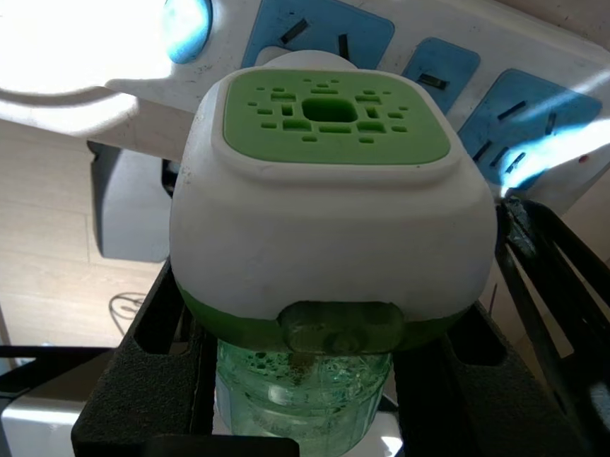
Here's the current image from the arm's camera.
At what distance from the camera does pixel [184, 453] appear (centimeters)? Digits only.
6.3
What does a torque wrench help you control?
It helps you tighten a bolt or nut to a specific torque.
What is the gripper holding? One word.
Bottle
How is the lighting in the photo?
It is uneven, with overexposed glare at the top left and dark shadows lower down.
Give me the range from the camera to the white power strip at [447, 37]. Report lengths in centimeters. Digits only.
15.4
Pick the farther one: pixel [125, 188] or pixel [69, 320].
pixel [69, 320]
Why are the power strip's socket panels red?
They're blue, not red.
